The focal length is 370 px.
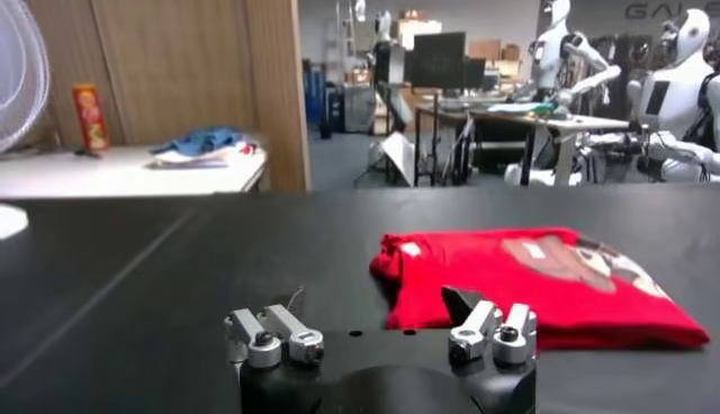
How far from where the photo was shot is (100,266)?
1.523ft

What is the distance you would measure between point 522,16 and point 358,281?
7.931m

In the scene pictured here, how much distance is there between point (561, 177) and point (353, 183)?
2085mm

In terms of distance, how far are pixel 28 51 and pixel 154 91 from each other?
32.62 inches

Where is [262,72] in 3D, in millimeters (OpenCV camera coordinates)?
(-357, -491, 1338)

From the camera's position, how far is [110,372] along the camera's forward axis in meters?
0.296

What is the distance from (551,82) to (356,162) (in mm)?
2325

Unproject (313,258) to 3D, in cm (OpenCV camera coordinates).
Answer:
(-6.2, 6.6, 48.4)

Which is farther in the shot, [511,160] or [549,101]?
[511,160]

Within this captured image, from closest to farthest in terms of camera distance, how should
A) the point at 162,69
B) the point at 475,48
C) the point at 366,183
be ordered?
the point at 162,69 < the point at 366,183 < the point at 475,48

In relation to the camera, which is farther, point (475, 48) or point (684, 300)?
point (475, 48)

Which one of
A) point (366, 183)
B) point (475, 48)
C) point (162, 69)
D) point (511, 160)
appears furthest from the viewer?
point (475, 48)

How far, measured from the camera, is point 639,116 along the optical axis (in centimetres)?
188.9

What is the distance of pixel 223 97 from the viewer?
143.9 centimetres

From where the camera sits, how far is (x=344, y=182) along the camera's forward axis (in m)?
3.714

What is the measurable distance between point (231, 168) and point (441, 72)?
1689mm

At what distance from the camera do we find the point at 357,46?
7056mm

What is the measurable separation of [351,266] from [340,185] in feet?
10.460

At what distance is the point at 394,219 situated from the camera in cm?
60.3

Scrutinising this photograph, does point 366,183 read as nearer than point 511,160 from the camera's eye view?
Yes

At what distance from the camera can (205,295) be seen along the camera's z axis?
15.82 inches

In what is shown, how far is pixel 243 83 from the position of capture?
1450 mm

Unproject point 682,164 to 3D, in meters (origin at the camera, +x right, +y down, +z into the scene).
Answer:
(1.525, -0.204, 1.735)
